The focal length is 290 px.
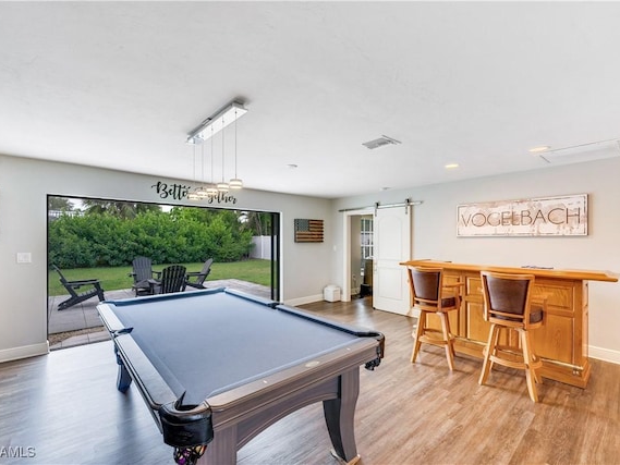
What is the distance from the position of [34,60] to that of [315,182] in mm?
3616

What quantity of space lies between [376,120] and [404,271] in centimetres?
367

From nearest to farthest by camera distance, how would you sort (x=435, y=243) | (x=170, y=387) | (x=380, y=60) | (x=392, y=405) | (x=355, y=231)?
(x=170, y=387) → (x=380, y=60) → (x=392, y=405) → (x=435, y=243) → (x=355, y=231)

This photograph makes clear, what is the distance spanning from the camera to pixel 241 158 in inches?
133

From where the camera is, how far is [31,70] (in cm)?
163

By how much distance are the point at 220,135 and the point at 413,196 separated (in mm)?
3705

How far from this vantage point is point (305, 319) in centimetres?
238

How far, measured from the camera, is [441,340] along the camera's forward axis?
324 centimetres

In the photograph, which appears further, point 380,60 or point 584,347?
point 584,347

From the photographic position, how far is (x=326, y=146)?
3007 mm

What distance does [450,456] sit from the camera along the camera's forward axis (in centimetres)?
186

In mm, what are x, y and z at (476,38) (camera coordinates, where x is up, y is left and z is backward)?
(918, -789, -1396)

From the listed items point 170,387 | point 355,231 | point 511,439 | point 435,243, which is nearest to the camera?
point 170,387

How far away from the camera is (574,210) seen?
3.61m

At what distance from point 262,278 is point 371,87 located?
266 inches

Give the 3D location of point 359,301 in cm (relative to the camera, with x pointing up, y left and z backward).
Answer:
(-152, -109, -651)

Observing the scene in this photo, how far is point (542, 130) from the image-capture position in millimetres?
2529

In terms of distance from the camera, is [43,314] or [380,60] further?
[43,314]

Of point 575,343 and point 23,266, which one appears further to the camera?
point 23,266

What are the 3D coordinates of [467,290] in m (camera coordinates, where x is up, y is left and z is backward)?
(-0.68, -1.86, -3.48)

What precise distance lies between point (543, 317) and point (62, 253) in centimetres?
784

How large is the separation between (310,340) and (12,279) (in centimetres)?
367

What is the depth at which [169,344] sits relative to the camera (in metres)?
1.84
